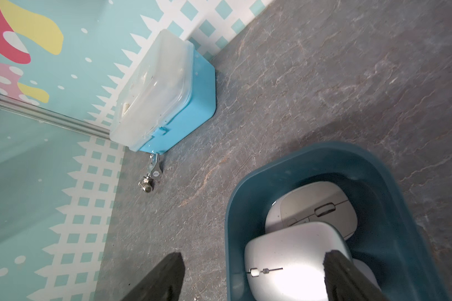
### Given the fingertips' 210mm straight-line range, does the mouse lie in range?
a. Yes b. No
a

### How should the mouse at pixel <317, 201> be displaced, using the camera's left/right, up/down and forward/back directions, so that it sits where the dark teal storage box at pixel <386, 243> is?
a. right 53mm / up 30mm / back 20mm b. left 53mm / up 30mm / back 20mm c. right 53mm / down 30mm / back 20mm d. left 53mm / down 30mm / back 20mm
c

